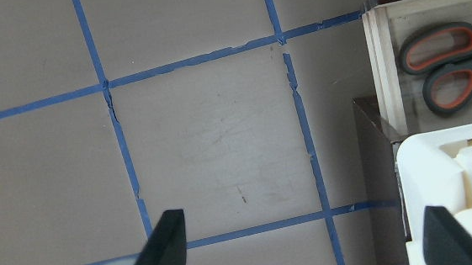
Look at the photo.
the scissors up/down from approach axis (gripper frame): Up: 59 millimetres
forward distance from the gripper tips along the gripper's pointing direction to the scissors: 198 millimetres
